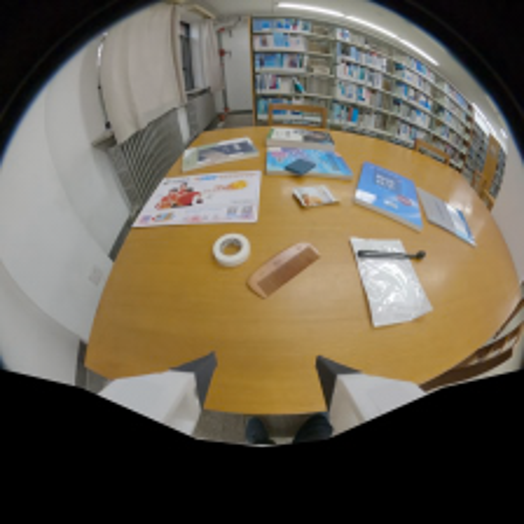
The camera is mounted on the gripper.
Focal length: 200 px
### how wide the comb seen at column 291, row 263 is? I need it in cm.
Just about 4.1 cm.

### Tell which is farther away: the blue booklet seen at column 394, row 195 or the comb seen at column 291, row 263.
I think the blue booklet.

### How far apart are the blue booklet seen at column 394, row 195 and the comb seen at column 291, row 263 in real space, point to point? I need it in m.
The distance is about 0.402 m.

